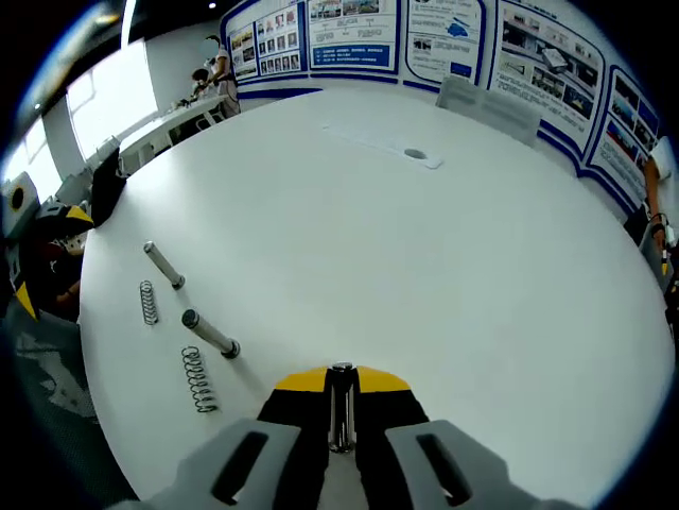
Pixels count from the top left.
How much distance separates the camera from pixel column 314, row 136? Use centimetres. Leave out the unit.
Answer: 40.2
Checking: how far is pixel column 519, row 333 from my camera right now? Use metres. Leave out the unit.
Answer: 0.150
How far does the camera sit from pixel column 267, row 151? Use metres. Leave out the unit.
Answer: 0.363
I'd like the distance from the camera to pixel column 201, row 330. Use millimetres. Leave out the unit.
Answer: 109
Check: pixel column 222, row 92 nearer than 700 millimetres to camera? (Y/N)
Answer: N
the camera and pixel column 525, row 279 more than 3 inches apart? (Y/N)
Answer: Y
